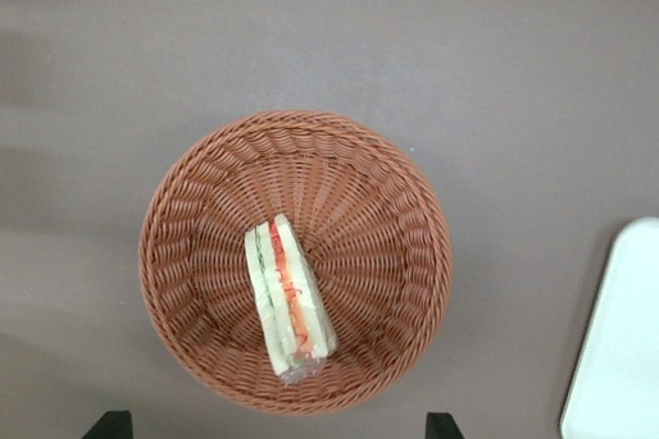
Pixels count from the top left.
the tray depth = 53 centimetres
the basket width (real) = 29 centimetres
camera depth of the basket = 49 centimetres
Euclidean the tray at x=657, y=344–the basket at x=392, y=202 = 33 centimetres
